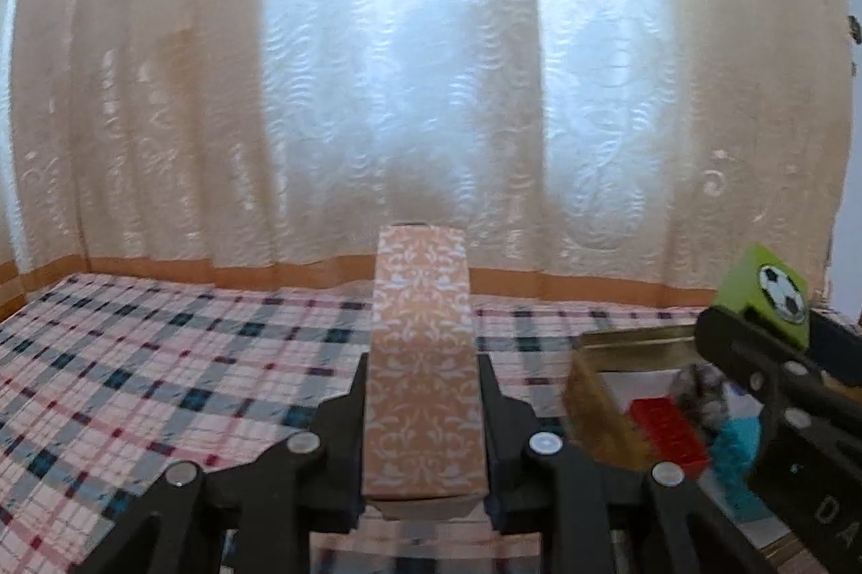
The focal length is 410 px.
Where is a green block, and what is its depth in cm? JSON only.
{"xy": [768, 291], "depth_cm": 10.2}
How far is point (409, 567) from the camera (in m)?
0.155
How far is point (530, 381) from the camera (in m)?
0.300
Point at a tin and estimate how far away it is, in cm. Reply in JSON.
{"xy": [601, 402], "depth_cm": 21.0}
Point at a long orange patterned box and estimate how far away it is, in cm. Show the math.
Pixel: (420, 375)
Endpoints: (367, 371), (478, 371)
Span in the image = 478 - 367 = 111 px
Physical span: about 2.5 cm
Depth = focal length * physical span / span in the image = 410 * 2.5 / 111 = 9.2 cm
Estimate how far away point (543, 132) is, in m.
0.355
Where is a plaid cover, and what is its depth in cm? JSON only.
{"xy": [101, 396], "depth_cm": 23.3}
